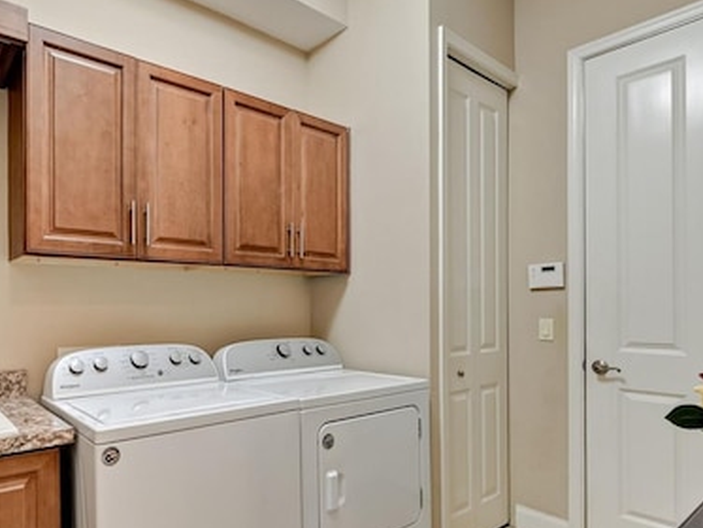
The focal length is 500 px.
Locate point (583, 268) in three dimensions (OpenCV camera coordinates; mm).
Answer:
(1085, 41, 2724)

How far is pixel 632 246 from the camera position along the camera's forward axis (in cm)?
263

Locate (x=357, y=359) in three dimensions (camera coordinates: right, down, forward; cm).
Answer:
(1, 49, 255)

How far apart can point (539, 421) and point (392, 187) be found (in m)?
1.45

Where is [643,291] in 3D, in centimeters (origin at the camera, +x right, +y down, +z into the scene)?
(128, 14, 258)

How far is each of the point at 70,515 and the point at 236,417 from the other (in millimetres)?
578

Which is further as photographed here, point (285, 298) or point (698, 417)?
point (285, 298)

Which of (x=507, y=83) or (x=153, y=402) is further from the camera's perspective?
(x=507, y=83)

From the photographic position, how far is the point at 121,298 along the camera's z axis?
2033 mm

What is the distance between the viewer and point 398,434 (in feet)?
6.65

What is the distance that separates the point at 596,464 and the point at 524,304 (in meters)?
0.84

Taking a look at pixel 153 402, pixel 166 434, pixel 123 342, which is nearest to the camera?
pixel 166 434

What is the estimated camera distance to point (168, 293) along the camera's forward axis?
2.20 meters

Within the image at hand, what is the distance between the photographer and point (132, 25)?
83.7 inches

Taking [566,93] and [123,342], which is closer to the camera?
[123,342]

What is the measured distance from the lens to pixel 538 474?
278 cm

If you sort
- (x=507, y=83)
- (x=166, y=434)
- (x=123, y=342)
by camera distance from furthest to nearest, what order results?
(x=507, y=83)
(x=123, y=342)
(x=166, y=434)

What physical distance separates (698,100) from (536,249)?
861mm

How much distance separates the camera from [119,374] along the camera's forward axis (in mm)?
1769

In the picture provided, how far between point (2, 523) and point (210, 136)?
61.2 inches

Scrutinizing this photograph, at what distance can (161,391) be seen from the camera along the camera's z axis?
1.78 meters

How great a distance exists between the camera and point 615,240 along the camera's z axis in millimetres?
2669

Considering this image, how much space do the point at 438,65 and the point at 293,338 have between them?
4.75 ft
